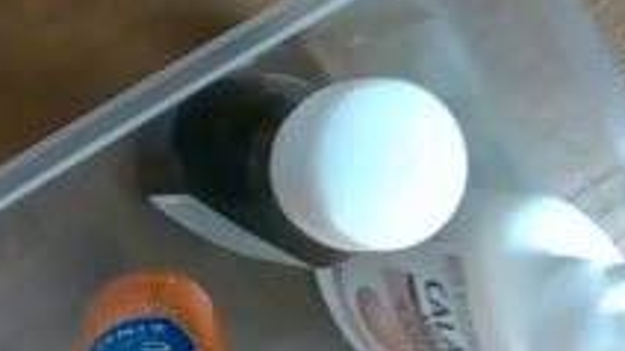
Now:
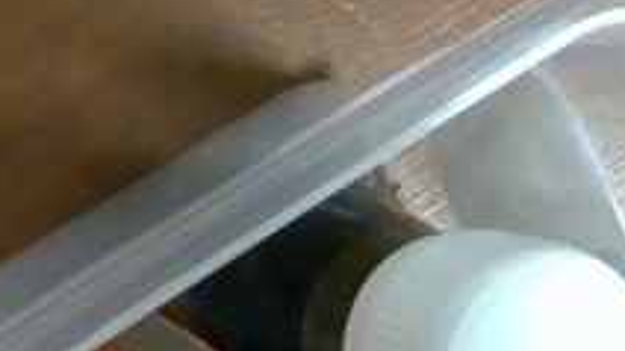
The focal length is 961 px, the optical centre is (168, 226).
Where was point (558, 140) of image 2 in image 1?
[446, 53]
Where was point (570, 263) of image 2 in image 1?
[403, 92]
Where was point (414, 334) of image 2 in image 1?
[304, 138]
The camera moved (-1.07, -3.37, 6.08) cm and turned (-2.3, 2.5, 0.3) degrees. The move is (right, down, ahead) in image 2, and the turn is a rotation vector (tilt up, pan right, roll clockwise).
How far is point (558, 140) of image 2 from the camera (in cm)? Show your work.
Match in image 1: (446, 53)
Lens distortion: small
Without the rotation = (446, 53) rotated by (2.3, -2.5, -0.3) degrees = (402, 14)
Disparity in x = 402 - 558 = -156 px
Pixels from centre = 402 - 168 = 234 px
Depth = (focal length · move right - pixels from centre · move ahead) / disparity = (961 · (-1.07) - 234 · 6.08) / (-156) = (-1028.27 - 1422.72) / (-156) = -2450.99 / (-156) = 15.7 cm
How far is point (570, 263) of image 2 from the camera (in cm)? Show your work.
Match in image 1: (403, 92)
Lens distortion: small
Without the rotation = (403, 92) rotated by (2.3, -2.5, -0.3) degrees = (360, 53)
Disparity in x = 360 - 570 = -210 px
Pixels from centre = 360 - 168 = 192 px
Depth = (focal length · move right - pixels from centre · move ahead) / disparity = (961 · (-1.07) - 192 · 6.08) / (-210) = (-1028.27 - 1167.36) / (-210) = -2195.63 / (-210) = 10.5 cm
